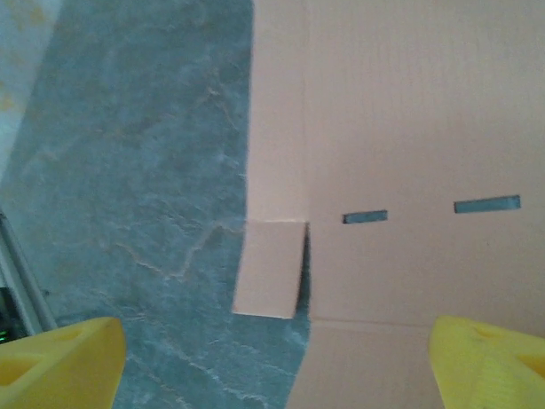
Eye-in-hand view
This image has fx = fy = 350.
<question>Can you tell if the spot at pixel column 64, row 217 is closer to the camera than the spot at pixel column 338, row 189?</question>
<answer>No.</answer>
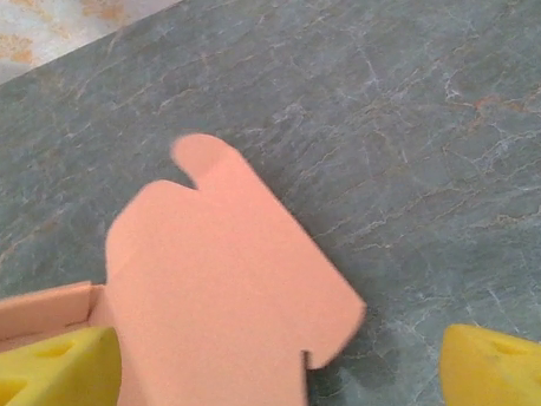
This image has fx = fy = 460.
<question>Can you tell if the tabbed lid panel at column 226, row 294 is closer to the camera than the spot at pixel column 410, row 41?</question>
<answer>Yes.</answer>
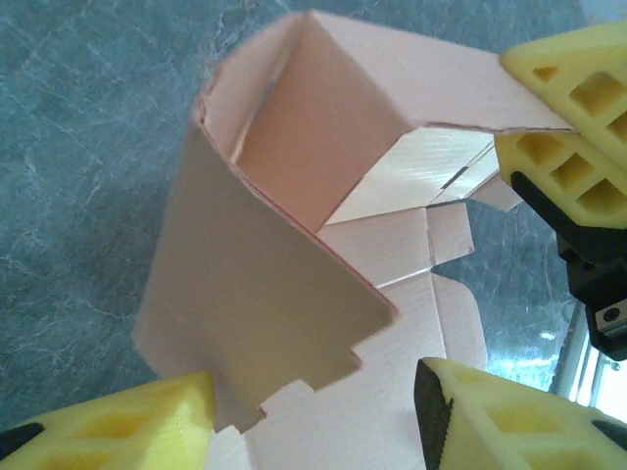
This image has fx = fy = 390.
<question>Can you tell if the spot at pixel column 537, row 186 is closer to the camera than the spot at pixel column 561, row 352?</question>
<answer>Yes.</answer>
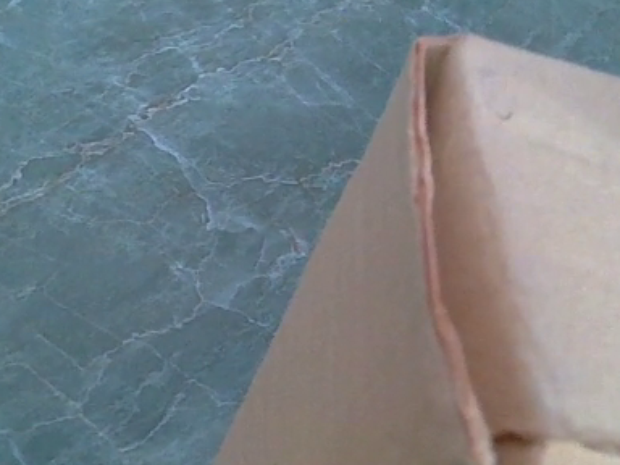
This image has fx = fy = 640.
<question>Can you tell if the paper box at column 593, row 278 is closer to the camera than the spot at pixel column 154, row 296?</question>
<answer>Yes.</answer>
